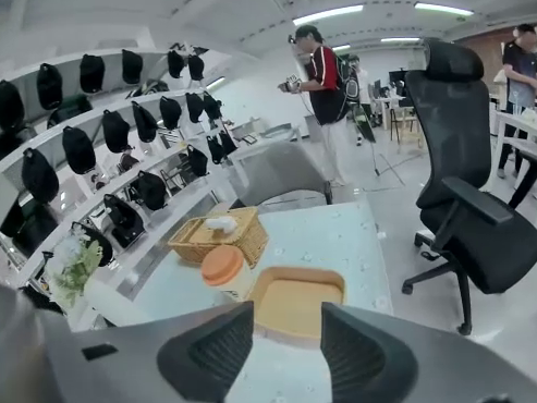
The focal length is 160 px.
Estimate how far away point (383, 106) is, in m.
3.14
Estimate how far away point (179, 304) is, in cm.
37.2
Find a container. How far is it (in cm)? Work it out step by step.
Location: (224, 267)
Edges: (219, 288), (241, 251)
Size in the image = √((241 − 219)² + (288 − 251)²) = 43 px
Physical size ≈ 7.3 cm
Distance from the camera = focal length × physical size ÷ size in the image = 160 × 7.3 ÷ 43 = 27.2 cm
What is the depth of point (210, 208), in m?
2.23
